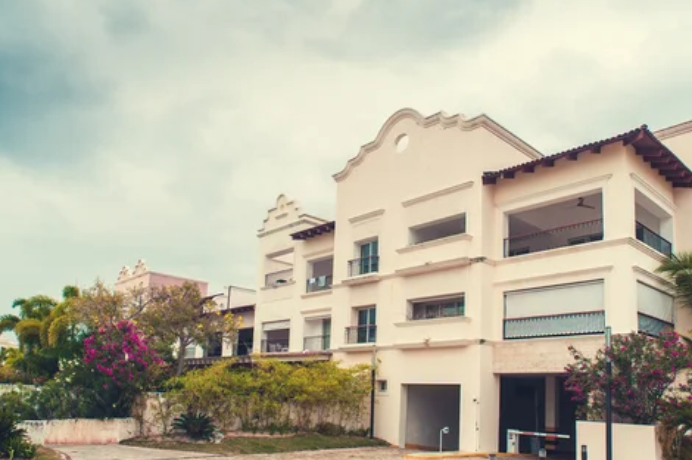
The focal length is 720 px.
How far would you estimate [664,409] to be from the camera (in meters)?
19.7

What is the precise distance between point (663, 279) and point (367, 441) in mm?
11863

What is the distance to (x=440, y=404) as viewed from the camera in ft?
98.4

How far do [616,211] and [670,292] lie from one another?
3956 mm

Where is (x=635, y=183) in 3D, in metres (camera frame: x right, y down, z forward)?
(9.26, -1.49, 23.46)

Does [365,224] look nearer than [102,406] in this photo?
No

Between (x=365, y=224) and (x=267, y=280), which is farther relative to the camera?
(x=267, y=280)

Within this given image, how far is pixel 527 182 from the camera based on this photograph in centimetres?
2592

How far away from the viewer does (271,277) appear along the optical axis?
129 feet

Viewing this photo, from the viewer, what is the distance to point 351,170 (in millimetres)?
32423

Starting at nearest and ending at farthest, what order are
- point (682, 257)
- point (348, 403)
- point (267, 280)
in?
1. point (682, 257)
2. point (348, 403)
3. point (267, 280)

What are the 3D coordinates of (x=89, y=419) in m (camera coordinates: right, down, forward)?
(-8.20, 6.04, 23.07)

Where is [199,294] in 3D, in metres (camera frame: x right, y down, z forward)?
(-7.03, 3.07, 34.67)

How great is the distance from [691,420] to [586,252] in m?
6.34

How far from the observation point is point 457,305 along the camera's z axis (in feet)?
91.8

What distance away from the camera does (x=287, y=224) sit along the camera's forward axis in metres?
38.0

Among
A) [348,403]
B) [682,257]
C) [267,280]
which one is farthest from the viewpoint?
[267,280]

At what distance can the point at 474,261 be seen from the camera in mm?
25982

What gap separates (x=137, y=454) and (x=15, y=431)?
3668mm

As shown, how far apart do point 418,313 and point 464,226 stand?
395cm

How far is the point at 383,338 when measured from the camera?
2916cm

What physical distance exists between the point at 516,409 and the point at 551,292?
20.8 feet

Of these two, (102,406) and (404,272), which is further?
(404,272)
